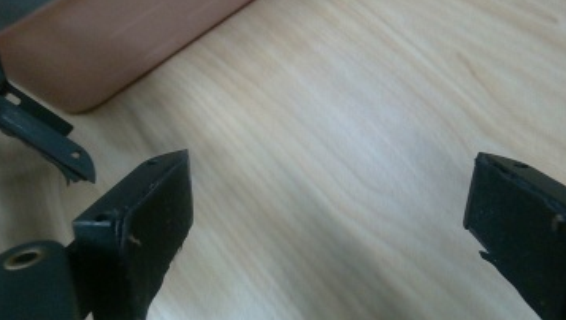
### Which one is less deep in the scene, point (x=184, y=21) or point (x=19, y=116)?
point (x=19, y=116)

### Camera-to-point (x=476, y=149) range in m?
0.174

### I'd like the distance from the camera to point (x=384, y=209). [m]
0.169

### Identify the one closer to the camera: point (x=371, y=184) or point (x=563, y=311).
point (x=563, y=311)

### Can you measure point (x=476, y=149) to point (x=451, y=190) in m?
0.027

